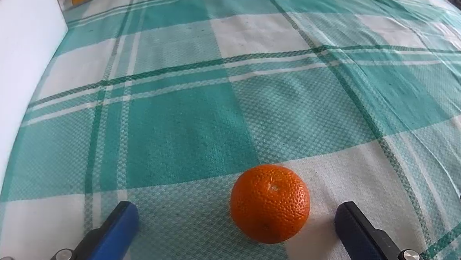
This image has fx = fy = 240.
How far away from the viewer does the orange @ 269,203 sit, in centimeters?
8.8 cm
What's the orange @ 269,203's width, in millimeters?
33 mm
